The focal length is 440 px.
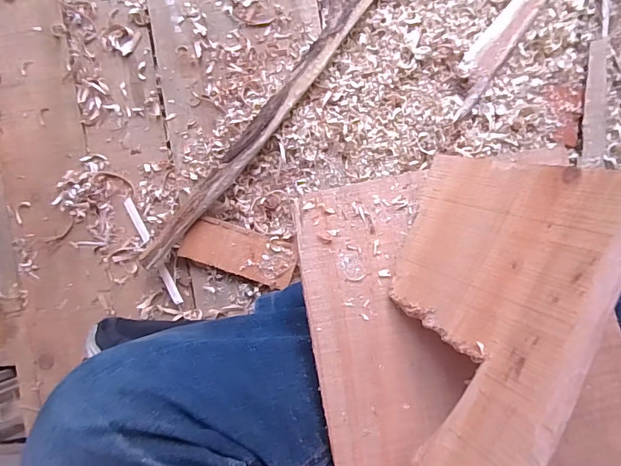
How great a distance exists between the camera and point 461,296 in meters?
0.251

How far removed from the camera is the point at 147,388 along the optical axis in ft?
0.884

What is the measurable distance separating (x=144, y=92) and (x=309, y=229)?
271mm

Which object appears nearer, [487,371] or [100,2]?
[487,371]

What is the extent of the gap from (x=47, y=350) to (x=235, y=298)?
0.667 ft

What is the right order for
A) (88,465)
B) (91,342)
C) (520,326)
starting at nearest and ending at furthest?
(520,326) < (88,465) < (91,342)

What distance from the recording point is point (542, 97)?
46.2 centimetres

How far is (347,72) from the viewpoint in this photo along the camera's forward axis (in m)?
0.461

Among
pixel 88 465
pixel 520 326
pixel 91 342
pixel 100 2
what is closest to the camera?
pixel 520 326

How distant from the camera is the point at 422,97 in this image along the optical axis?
46.8 cm

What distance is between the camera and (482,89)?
0.461m

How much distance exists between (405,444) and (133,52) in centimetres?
43.4

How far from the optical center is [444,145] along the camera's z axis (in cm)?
46.9

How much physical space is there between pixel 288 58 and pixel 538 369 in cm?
37.6

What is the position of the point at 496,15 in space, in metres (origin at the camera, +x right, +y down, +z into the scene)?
(0.199, -0.234, 0.466)

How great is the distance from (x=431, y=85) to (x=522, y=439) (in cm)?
36.4

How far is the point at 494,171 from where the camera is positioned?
0.828 feet

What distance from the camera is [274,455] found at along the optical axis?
274 mm

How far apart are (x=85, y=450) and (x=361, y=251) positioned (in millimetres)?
197

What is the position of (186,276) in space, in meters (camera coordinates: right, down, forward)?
(-0.130, 0.045, 0.466)

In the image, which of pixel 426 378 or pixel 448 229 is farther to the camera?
pixel 426 378

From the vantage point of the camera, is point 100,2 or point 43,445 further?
point 100,2

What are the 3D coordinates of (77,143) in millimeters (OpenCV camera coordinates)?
(-240, -92, 451)
